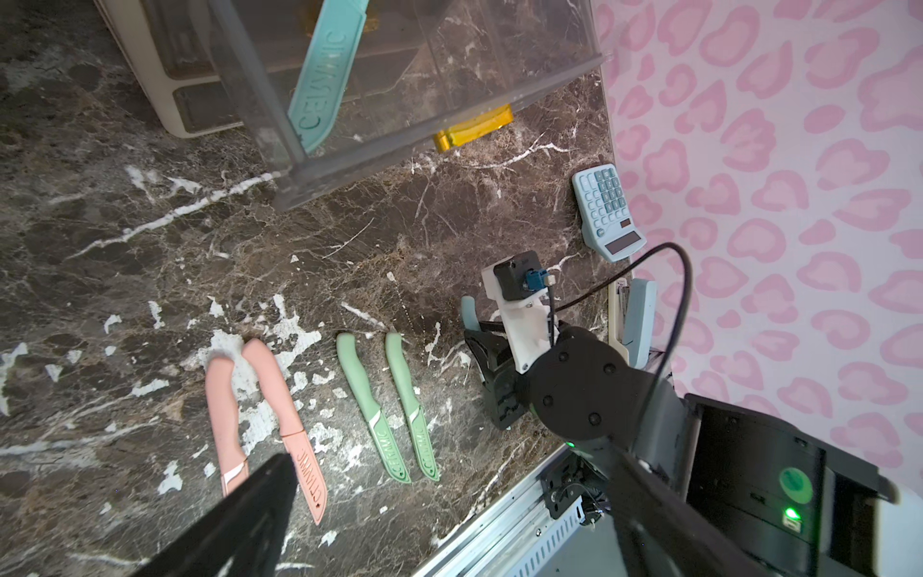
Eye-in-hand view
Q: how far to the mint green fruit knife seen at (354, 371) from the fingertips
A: Measured from the fingertips, the mint green fruit knife seen at (354, 371) is 23.9cm away.
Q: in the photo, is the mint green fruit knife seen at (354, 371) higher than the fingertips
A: Yes.
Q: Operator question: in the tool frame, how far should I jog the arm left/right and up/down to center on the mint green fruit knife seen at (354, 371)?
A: The in-plane displacement from the gripper axis to the mint green fruit knife seen at (354, 371) amounts to 9.4cm to the left and 12.1cm down.
